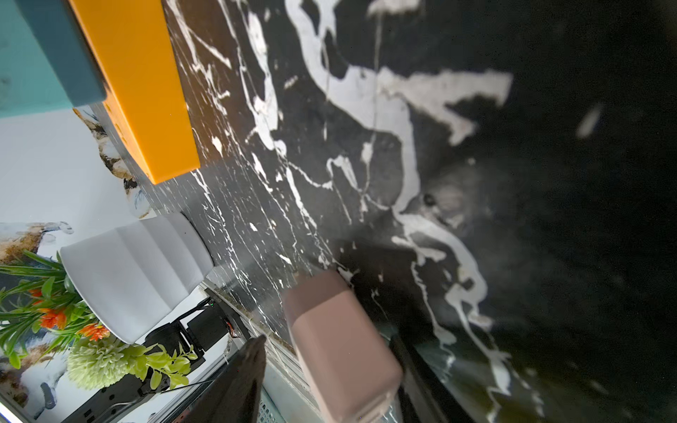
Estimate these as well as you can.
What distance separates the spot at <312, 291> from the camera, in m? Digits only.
0.093
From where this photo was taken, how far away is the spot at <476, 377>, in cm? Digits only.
7.2
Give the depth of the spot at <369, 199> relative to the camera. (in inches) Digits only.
2.7
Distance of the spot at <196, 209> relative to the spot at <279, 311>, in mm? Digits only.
128
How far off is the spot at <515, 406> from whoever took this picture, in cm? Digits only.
6.7
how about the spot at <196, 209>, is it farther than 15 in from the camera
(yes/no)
No
